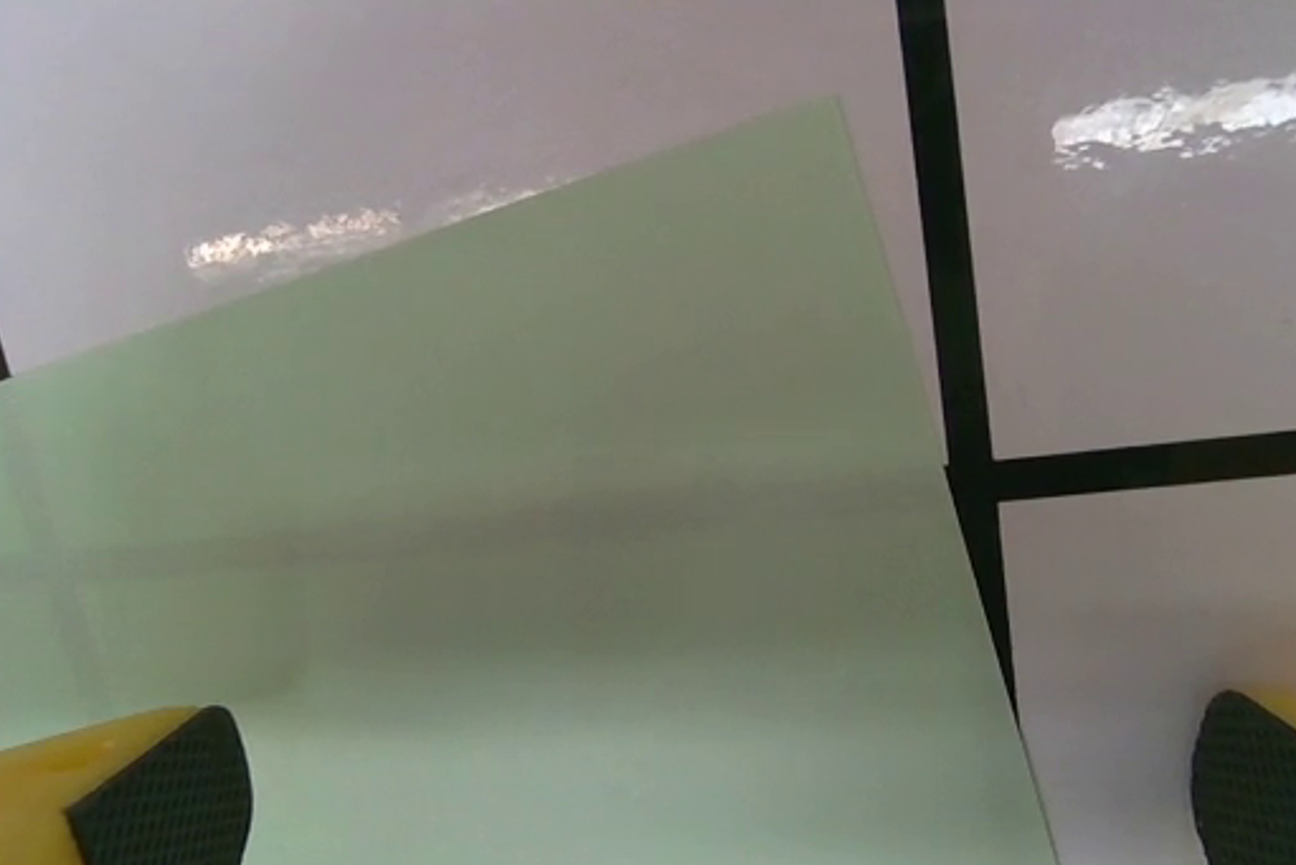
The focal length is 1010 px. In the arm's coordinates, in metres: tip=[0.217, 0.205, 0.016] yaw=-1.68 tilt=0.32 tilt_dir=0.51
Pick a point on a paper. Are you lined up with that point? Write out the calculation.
Paper: at (518, 607)
Where the gripper would land: (730, 712)
Gap right in the image ≈ -0.021 m
Gap up in the image ≈ 0.011 m
Image right, in the arm's axes = (cos(yaw), sin(yaw)) = (cos(-1.68), sin(-1.68)) = (-0.109, -0.994)
Image up, in the arm's axes = (-sin(yaw), cos(yaw)) = (0.994, -0.109)
Move = gap right × image right + gap up × image up = -0.021 × (-0.109, -0.994) + 0.011 × (0.994, -0.109) = (0.013, 0.020) m
New position = tip + move = (0.217, 0.205) + (0.013, 0.020) = (0.230, 0.225) m
Distance to move = √(0.013² + 0.020²) = 0.024 m
Lined up (within 0.02 m)? 0.024 ≥ 0.02, so no
